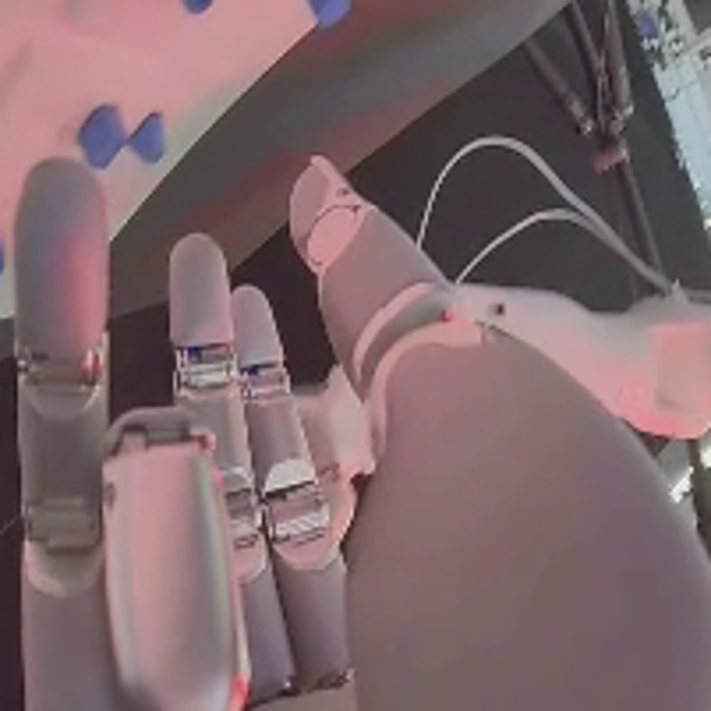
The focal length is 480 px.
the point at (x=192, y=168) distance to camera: 36.9 centimeters
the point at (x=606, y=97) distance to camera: 63.2 centimeters
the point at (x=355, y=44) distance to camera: 35.5 centimeters
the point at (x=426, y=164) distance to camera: 71.9 centimeters
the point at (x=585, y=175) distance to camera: 67.3 centimeters
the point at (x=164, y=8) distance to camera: 18.5 centimeters
